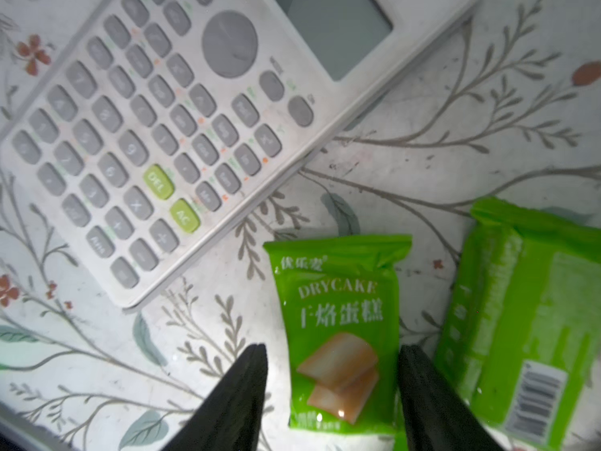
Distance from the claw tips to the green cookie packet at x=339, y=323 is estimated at 1.3 cm.
